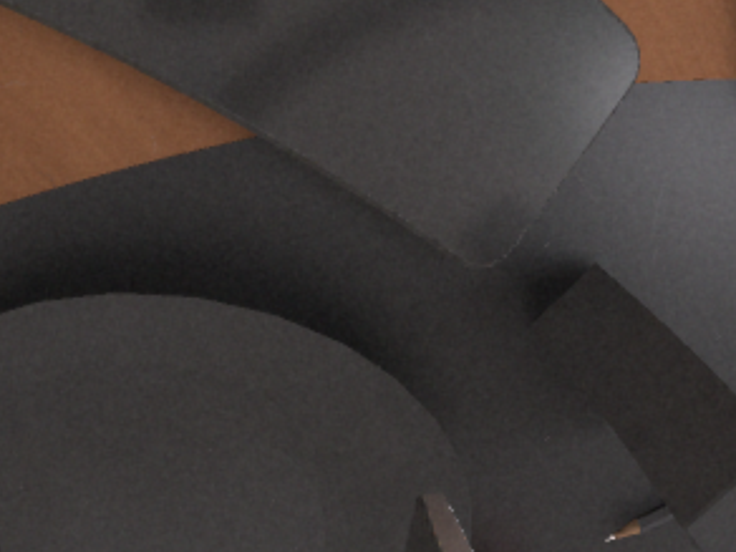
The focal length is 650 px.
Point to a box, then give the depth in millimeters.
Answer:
(684, 434), 129 millimeters

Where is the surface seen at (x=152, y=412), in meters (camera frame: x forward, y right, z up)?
(0.168, -0.059, -0.037)

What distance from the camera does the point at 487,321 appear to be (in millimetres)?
185

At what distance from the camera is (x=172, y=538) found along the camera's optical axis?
189 mm

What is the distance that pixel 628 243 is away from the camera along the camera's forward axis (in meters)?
0.184

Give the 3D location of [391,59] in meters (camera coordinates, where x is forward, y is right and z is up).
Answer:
(0.140, 0.007, 0.048)

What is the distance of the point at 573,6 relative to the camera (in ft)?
0.472

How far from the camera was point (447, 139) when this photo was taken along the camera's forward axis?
151 mm

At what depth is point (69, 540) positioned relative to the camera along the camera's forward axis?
0.595 feet

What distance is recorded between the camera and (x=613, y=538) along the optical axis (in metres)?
0.237

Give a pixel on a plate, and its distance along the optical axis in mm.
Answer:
(155, 505), 182 mm

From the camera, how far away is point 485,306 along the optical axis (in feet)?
0.598
